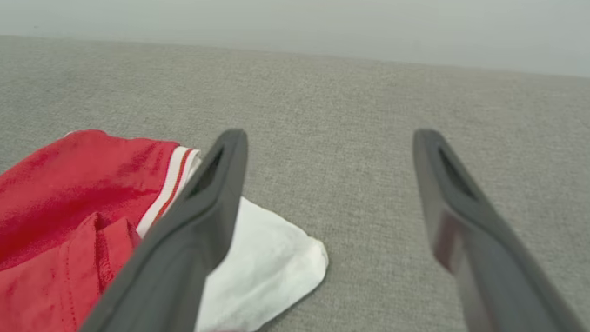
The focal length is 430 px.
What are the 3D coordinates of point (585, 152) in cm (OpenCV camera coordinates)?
(21.4, -0.9, 29.8)

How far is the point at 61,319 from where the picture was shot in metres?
0.20

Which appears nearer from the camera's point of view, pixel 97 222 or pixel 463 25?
pixel 97 222

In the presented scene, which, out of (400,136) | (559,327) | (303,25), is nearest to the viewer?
(559,327)

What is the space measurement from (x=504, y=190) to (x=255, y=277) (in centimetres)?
17.0

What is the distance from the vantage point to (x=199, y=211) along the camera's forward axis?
8.5 centimetres

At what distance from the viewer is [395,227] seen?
10.15 inches

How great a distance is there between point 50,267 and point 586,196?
31.3 centimetres

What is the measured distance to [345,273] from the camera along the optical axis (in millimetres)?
240

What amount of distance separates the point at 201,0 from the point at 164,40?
104mm

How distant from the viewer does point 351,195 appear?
27.9 centimetres

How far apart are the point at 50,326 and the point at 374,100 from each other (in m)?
0.27

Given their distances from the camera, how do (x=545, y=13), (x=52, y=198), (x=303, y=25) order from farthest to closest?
1. (x=303, y=25)
2. (x=545, y=13)
3. (x=52, y=198)

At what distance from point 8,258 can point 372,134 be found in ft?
0.80

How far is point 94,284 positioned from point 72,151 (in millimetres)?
113

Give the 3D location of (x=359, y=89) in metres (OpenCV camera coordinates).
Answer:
(0.059, -0.070, 0.380)

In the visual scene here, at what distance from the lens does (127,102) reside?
38.2 centimetres

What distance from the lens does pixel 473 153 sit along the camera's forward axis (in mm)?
301

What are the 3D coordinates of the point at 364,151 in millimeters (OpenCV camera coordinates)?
(51, -11, 309)

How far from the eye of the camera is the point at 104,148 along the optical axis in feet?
0.95

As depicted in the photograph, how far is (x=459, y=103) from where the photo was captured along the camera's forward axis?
35.3 cm

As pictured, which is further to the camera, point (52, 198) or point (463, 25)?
point (463, 25)

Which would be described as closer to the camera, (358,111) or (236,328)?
(236,328)
